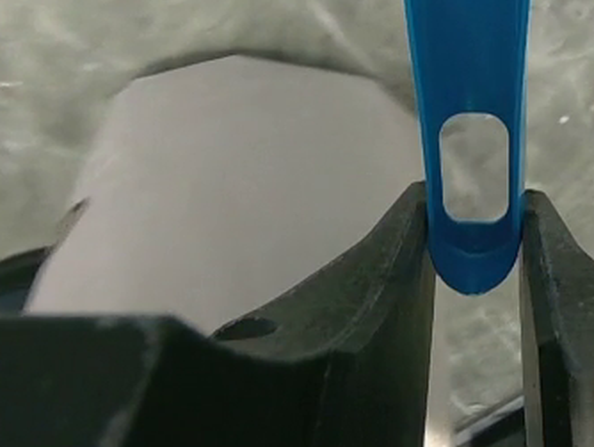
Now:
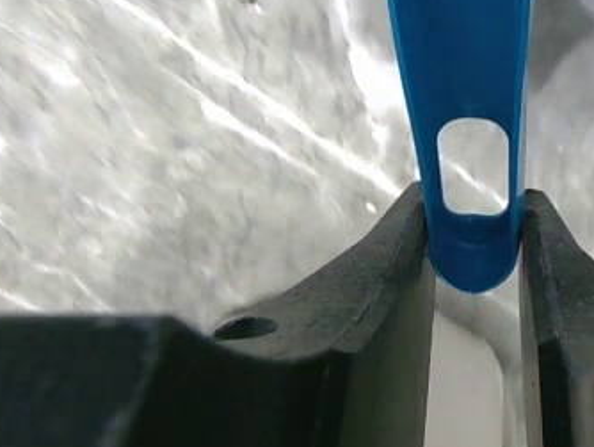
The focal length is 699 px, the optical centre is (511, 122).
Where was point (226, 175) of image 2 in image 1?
out of view
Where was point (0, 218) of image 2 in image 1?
out of view
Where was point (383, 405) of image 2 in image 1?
on the gripper
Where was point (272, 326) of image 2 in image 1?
on the gripper
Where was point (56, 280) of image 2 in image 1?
out of view
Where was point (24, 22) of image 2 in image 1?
out of view
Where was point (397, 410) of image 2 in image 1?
on the gripper
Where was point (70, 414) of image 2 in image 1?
on the gripper
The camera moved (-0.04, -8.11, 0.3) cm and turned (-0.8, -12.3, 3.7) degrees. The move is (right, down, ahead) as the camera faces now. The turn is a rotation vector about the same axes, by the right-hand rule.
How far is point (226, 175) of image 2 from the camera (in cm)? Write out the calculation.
In image 1: out of view, so can't triangulate
Depth by eye ~ 18.9 cm
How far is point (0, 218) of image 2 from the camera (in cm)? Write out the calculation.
In image 1: out of view, so can't triangulate
Depth by eye ~ 20.6 cm
